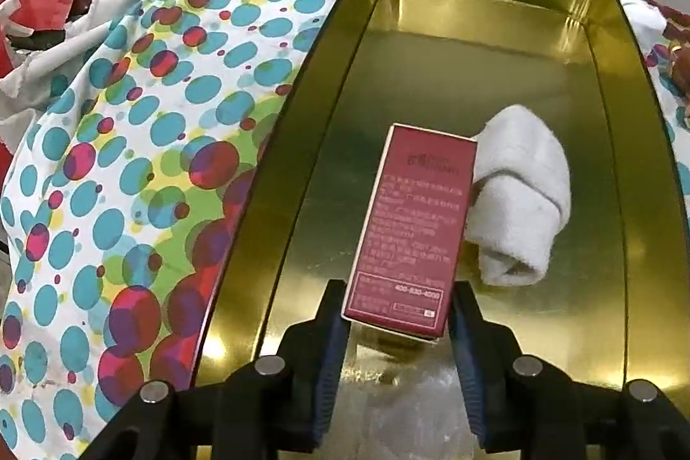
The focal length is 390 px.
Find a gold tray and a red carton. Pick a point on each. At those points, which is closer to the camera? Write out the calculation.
Gold tray: at (444, 30), depth ≈ 23.5 cm
Red carton: at (412, 230), depth ≈ 11.0 cm
Compare the depths: 11.0 < 23.5
Closer to the camera: red carton
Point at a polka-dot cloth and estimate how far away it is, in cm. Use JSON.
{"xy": [126, 187], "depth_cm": 18.0}
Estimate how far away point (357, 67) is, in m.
0.22
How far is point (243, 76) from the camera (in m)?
0.22
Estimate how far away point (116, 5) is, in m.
0.24
